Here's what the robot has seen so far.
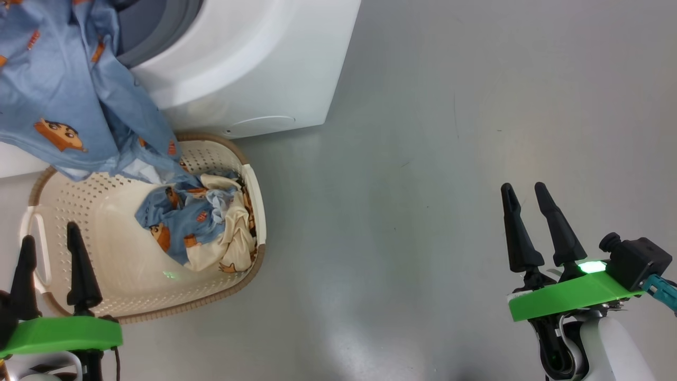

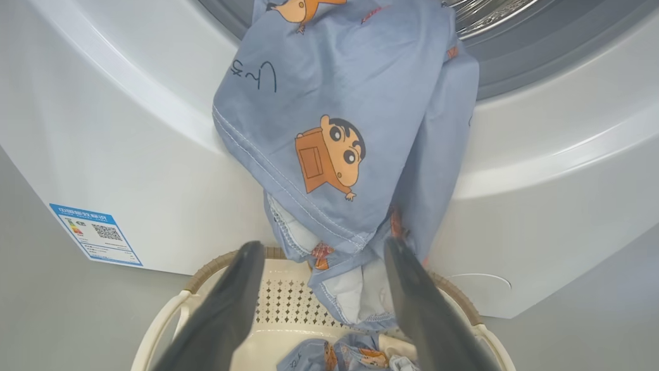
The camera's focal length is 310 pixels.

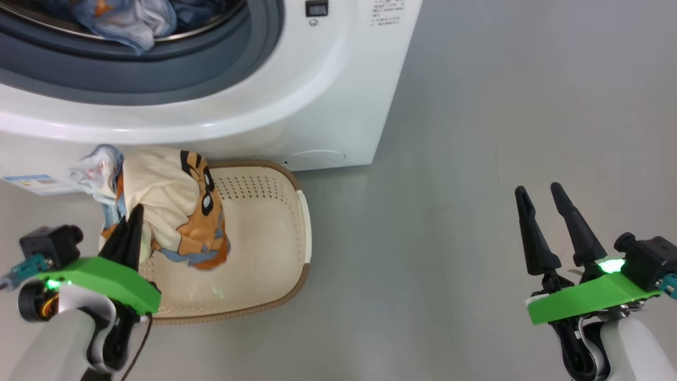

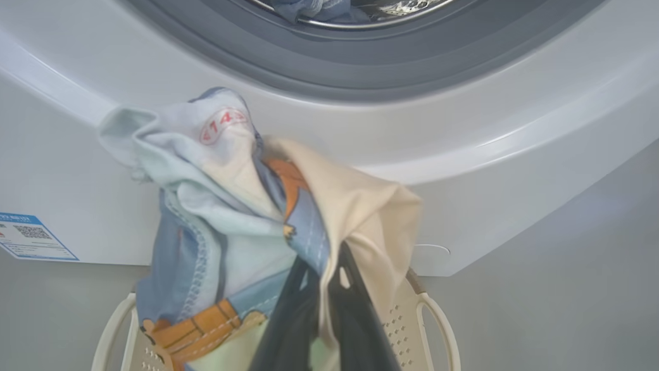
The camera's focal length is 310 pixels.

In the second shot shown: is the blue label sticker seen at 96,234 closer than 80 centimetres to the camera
Yes.
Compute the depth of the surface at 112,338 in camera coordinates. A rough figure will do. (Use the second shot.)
About 34 centimetres.
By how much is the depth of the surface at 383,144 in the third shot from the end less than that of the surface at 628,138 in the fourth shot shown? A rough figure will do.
5 centimetres.
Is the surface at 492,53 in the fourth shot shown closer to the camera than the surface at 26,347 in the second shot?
Yes.
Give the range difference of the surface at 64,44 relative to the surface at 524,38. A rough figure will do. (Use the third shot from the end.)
About -3 centimetres.
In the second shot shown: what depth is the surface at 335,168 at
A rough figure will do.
About 20 centimetres.
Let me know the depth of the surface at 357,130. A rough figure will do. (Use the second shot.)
About 19 centimetres.
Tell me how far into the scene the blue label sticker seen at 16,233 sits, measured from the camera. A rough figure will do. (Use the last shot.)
About 28 centimetres.
